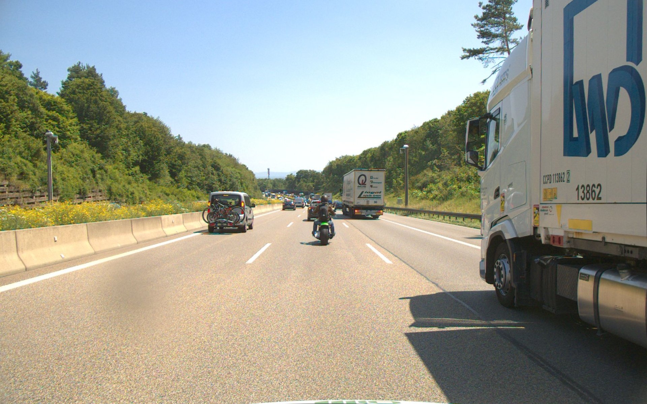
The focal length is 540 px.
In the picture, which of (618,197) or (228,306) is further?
(228,306)

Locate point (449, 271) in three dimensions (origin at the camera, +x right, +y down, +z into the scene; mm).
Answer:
(2678, 1533, 12079)

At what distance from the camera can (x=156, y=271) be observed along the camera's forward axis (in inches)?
462

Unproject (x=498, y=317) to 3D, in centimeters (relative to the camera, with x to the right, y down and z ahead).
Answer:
(225, 151, 722)

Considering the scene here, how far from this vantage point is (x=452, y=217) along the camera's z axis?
41566 millimetres

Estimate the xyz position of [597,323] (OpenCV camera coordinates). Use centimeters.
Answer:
(290, 128, 587)

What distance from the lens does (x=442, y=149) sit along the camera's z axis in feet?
240

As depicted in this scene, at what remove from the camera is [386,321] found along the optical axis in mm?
6967

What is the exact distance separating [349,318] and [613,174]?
357 cm

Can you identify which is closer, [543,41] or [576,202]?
[576,202]

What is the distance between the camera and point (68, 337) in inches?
239

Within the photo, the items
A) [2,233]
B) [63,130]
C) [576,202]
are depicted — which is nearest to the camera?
[576,202]

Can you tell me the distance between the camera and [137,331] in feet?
21.0

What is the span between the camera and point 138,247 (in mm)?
17286

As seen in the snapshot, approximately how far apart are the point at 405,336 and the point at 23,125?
72366mm

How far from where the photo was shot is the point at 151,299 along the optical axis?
329 inches

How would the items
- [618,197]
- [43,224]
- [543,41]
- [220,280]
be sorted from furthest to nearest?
[43,224]
[220,280]
[543,41]
[618,197]

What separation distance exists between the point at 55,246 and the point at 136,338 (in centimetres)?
803

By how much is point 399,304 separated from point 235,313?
242cm

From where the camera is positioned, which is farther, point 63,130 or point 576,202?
point 63,130

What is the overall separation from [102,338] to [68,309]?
187 cm

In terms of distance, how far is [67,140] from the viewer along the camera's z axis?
7794cm

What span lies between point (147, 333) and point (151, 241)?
1418cm
